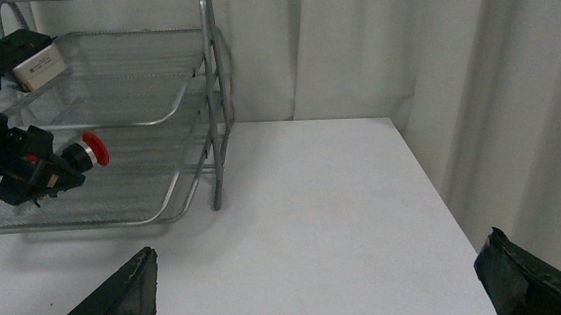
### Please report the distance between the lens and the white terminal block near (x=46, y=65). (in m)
0.328 metres

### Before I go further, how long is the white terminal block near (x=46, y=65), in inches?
1.6 inches

